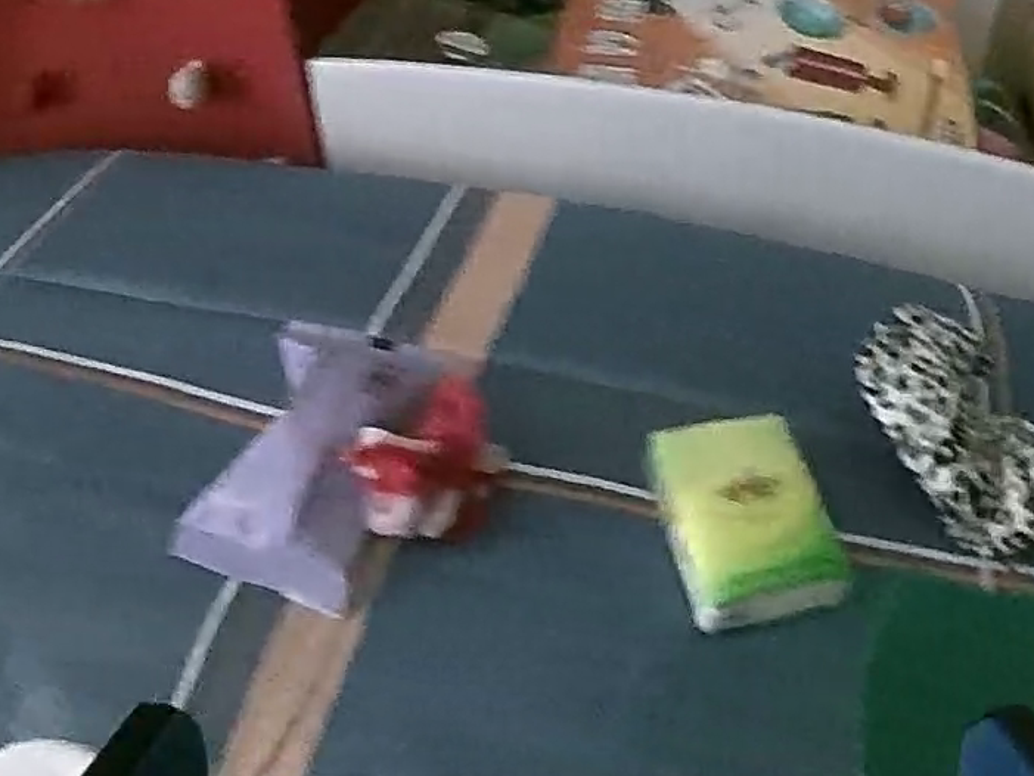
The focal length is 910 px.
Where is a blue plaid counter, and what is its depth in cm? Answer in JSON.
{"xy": [583, 742], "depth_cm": 24.8}
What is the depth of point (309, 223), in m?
0.388
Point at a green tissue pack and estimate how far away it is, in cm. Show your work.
Pixel: (748, 521)
Endpoints: (719, 421), (778, 622)
Size in the image = sqrt((778 - 719)^2 + (622 - 421)^2) = 209 px
True size: about 6.7 cm
Depth = focal length * true size / size in the image = 910 * 6.7 / 209 = 29.2 cm
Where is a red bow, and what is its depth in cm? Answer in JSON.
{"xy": [455, 453], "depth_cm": 27.5}
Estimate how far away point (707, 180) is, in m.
0.419
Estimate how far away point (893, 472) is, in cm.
31.2
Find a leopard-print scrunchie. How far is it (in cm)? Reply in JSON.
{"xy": [959, 432], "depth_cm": 28.5}
